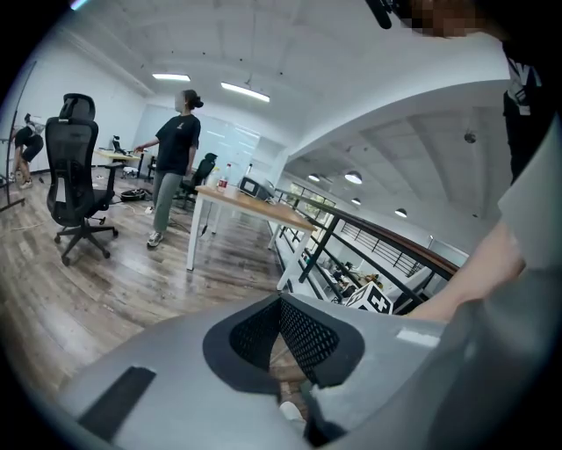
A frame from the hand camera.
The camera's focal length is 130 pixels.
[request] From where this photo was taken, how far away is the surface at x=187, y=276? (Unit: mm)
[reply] approximately 1001 mm
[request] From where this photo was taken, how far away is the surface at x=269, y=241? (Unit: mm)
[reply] approximately 2515 mm
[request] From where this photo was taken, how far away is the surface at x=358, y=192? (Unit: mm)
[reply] approximately 7179 mm
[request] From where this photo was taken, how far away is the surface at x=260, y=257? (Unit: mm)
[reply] approximately 1837 mm
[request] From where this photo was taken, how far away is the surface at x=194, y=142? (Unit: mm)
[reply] approximately 1099 mm
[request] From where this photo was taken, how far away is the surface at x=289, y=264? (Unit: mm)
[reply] approximately 1286 mm
